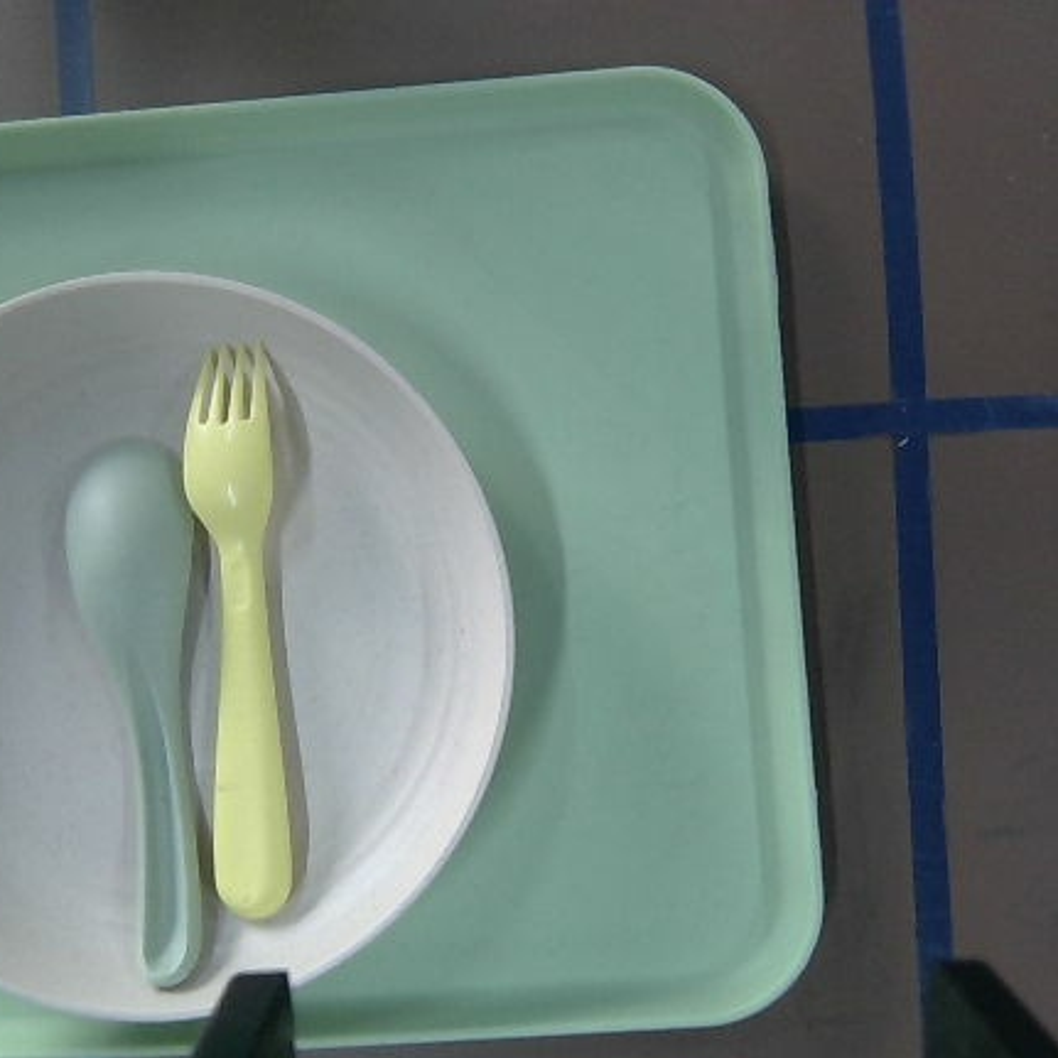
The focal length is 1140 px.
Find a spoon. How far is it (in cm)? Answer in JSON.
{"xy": [128, 516], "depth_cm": 31.1}
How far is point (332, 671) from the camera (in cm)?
32.5
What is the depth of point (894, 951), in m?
0.320
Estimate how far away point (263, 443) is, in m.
0.311
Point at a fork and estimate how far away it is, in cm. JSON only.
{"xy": [227, 472], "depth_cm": 31.0}
